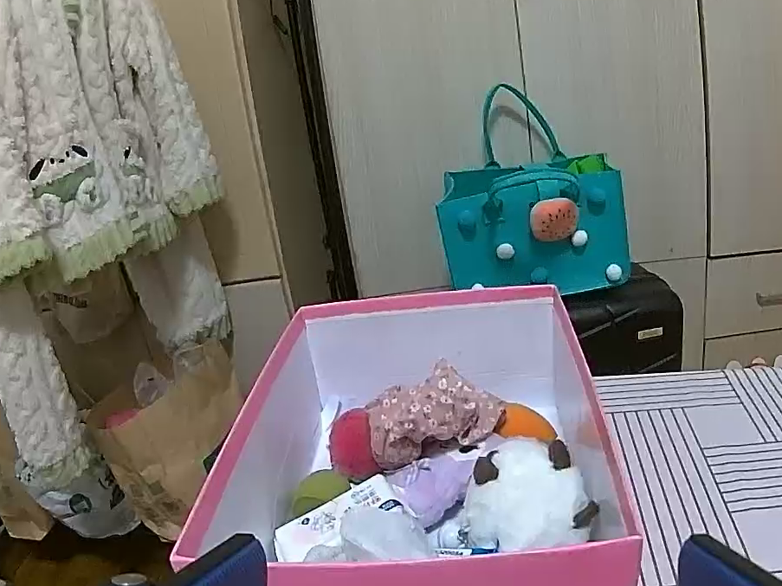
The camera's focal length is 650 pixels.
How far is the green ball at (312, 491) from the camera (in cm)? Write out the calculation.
Real span: about 3.9 cm
Edge pixels: (291, 503), (343, 475)
Apparent span = sqrt((343 - 291)^2 + (503 - 475)^2) = 59 px
Depth = focal length * real span / apparent span = 650 * 3.9 / 59 = 43.0 cm
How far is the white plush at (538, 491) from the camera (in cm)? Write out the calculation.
Real span: about 6.9 cm
Edge pixels: (464, 499), (584, 487)
Apparent span = sqrt((584 - 464)^2 + (499 - 487)^2) = 121 px
Depth = focal length * real span / apparent span = 650 * 6.9 / 121 = 37.1 cm
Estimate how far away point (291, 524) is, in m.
0.391
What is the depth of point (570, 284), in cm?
105.0
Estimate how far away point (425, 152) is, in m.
1.105
